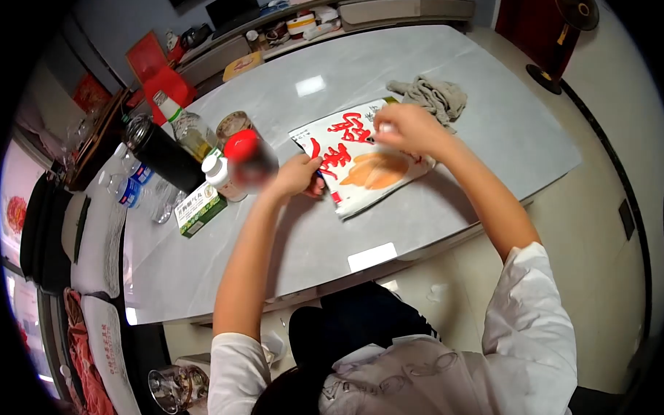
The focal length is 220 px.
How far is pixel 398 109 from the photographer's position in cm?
27.6

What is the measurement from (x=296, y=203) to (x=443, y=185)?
265 mm

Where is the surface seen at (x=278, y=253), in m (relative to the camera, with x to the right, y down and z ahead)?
(-0.094, 0.080, 0.377)

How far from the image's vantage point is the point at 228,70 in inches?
45.84

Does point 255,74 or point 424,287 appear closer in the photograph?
point 255,74

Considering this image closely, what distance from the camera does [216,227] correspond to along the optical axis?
421mm

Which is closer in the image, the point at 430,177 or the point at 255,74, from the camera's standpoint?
the point at 430,177

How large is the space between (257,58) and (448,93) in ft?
4.131

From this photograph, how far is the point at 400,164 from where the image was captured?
1.240 ft

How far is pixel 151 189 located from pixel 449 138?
622 millimetres

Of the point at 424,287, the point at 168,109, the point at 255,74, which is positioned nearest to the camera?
the point at 168,109

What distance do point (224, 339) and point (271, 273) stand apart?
0.500 ft

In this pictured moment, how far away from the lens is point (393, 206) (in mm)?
365

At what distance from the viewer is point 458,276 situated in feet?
2.211

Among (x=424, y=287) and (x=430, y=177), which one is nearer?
(x=430, y=177)

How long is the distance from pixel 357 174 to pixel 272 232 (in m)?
0.171

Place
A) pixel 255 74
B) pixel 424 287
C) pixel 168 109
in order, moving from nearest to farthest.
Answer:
pixel 168 109 → pixel 255 74 → pixel 424 287

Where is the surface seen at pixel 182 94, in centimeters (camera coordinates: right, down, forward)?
(-112.3, -85.5, 123.5)

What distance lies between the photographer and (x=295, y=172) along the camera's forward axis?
0.314 meters

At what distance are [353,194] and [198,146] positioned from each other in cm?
37.9

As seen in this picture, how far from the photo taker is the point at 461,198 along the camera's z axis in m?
0.343

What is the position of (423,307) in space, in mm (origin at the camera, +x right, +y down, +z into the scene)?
(327, 360, 698)

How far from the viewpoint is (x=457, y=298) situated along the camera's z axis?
0.656 m
